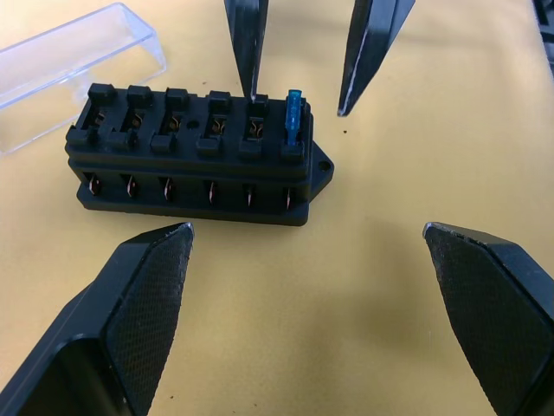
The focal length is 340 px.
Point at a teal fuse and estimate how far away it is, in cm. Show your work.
Location: (295, 94)
Opposite edges: (291, 145), (294, 90)
Span in the image = √((294 - 291)² + (145 - 90)²) = 55 px
Physical span ≈ 1.9 cm
Distance = focal length × physical span / span in the image = 340 × 1.9 / 55 = 11.7 cm
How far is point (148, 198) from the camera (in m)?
0.13
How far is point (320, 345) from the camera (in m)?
0.11
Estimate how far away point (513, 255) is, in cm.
7.0
